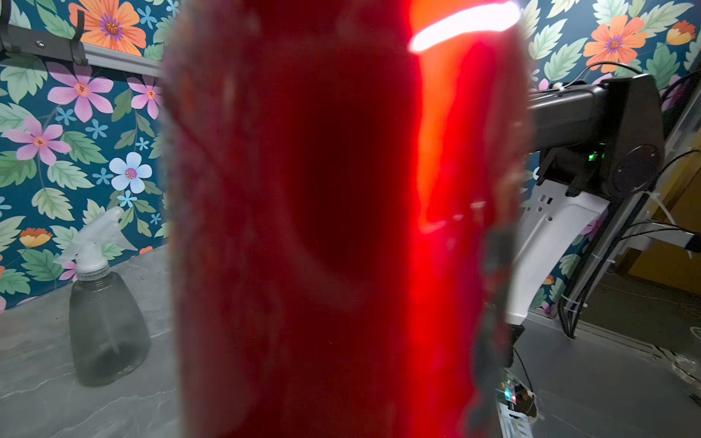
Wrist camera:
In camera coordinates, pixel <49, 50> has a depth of 37.5 cm.
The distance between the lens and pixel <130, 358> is 37.5 cm.
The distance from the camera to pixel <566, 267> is 59.8 cm.
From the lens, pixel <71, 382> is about 33.2 cm away.
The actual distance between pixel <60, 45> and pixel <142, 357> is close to 47.8 cm.
